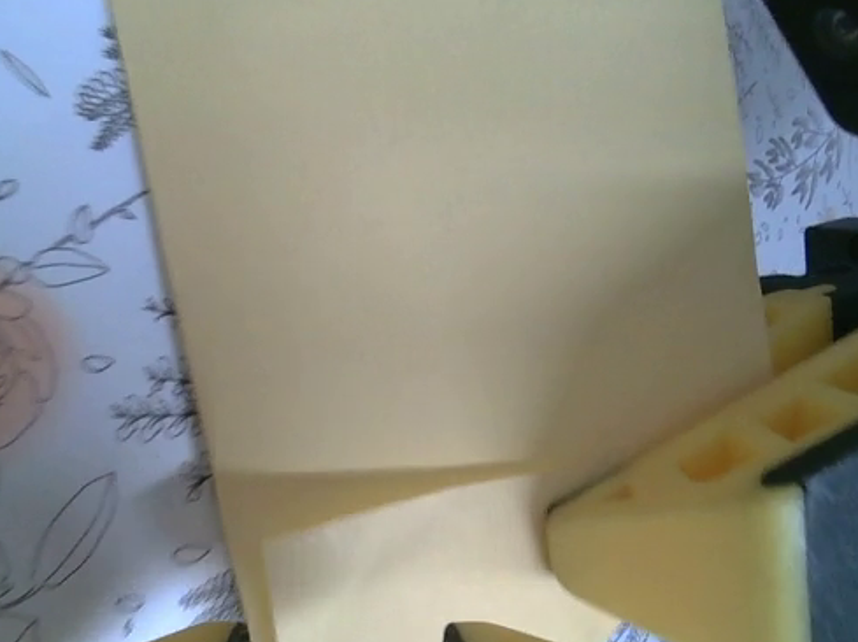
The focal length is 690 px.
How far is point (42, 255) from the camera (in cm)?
10.8
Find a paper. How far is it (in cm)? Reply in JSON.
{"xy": [423, 183], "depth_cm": 13.1}
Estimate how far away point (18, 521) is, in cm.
10.5
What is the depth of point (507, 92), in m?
0.132
